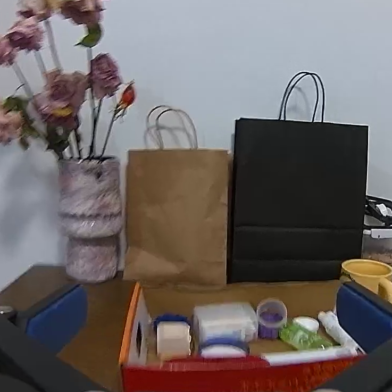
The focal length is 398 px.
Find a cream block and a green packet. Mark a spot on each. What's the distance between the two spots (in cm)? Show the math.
Cream block: pixel (174, 339), depth ≈ 48.2 cm
Green packet: pixel (303, 336), depth ≈ 49.9 cm
Offset across the image ≈ 17.1 cm
Depth offset = 49.9 - 48.2 = 1.7 cm
Total distance = √(offset across the image² + depth offset²) = √(17.1² + 1.7²) = 17.2 cm
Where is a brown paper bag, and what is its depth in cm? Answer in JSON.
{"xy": [177, 214], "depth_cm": 77.0}
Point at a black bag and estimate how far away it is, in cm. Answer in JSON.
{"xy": [301, 205], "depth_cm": 72.4}
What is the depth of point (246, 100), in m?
0.81
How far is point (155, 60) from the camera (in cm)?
79.7
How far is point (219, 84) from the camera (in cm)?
80.4
